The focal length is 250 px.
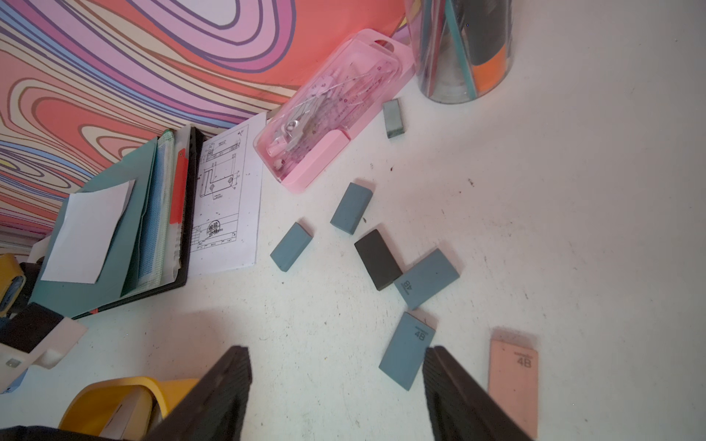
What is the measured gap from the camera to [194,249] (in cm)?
33.7

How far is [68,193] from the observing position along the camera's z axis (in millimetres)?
492

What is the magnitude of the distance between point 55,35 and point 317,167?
324mm

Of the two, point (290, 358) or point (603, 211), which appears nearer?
point (603, 211)

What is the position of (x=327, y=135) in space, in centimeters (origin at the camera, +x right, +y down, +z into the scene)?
(-1.6, -8.9, 27.7)

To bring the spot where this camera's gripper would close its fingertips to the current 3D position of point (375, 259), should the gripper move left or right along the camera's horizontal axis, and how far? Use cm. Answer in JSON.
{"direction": "right", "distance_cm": 3.0}

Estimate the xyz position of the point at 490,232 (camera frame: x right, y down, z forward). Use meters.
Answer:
(0.121, 0.009, 0.200)

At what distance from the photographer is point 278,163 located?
30.6cm

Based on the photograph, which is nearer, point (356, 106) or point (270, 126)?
point (356, 106)

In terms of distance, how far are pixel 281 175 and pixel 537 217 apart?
0.813 feet

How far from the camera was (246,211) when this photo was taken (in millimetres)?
319

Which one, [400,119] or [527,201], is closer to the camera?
[527,201]

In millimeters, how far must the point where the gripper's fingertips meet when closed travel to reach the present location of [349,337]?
132

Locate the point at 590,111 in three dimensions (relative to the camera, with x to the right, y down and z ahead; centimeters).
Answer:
(20.1, -8.1, 19.8)

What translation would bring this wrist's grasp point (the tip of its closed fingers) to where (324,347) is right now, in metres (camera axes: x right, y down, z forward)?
(-0.016, 0.058, 0.129)

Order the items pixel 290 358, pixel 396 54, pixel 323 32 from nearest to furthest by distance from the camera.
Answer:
pixel 290 358 → pixel 396 54 → pixel 323 32

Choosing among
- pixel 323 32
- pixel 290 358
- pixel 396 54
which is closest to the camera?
pixel 290 358

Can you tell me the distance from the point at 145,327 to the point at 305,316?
248 millimetres

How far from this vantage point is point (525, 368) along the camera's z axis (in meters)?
0.16

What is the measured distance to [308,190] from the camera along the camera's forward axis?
0.953 feet

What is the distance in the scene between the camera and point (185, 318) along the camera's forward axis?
0.31 m

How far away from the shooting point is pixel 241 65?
0.33m

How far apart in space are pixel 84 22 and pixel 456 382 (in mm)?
449

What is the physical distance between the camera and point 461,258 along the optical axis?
0.662ft

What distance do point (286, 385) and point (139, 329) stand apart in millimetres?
246

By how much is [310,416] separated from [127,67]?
432 millimetres

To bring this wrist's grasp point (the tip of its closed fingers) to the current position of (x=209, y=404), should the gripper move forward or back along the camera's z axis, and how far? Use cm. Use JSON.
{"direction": "back", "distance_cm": 2.8}
